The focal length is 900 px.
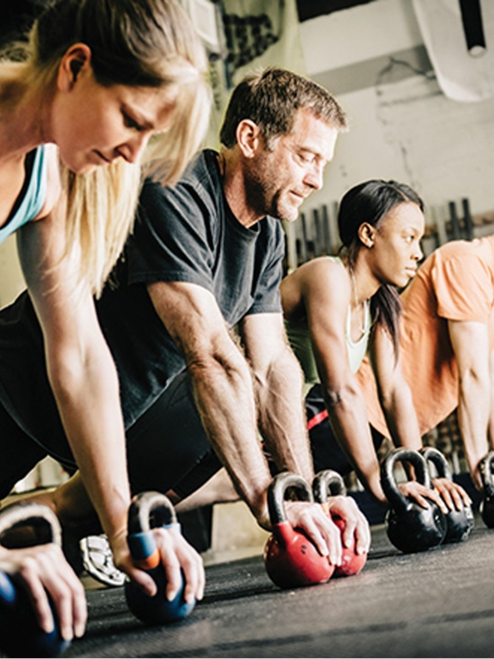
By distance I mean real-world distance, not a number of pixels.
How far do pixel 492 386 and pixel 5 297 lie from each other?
268 centimetres

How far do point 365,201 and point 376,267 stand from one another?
0.75 feet

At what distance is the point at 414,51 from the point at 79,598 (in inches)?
231

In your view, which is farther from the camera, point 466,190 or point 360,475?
point 466,190

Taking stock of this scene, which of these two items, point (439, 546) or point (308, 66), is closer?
point (439, 546)

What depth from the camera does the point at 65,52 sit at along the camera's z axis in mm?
1282

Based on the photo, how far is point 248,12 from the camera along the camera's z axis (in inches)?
243

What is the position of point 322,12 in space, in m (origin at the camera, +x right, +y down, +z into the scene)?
(0.56, -2.33, 6.64)

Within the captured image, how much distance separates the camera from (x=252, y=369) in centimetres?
236

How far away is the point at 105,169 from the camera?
1438 mm

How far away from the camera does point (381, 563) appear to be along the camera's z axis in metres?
2.02

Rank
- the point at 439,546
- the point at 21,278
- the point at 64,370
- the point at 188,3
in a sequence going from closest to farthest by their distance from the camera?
the point at 64,370 < the point at 439,546 < the point at 21,278 < the point at 188,3

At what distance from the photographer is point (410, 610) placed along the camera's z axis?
3.59 feet

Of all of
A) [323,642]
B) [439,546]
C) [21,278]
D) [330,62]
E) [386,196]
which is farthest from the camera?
[330,62]

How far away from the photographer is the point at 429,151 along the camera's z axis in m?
6.14

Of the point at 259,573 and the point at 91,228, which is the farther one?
the point at 259,573

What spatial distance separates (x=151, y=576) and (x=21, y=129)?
0.68 m

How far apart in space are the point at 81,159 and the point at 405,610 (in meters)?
0.75

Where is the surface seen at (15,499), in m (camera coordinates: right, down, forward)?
(-1.14, 0.84, 4.43)

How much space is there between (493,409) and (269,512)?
217 cm

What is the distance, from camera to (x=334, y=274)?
105 inches

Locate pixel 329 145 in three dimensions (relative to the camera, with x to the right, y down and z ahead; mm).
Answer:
(203, -453, 2227)

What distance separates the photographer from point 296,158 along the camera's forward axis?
2.19 m
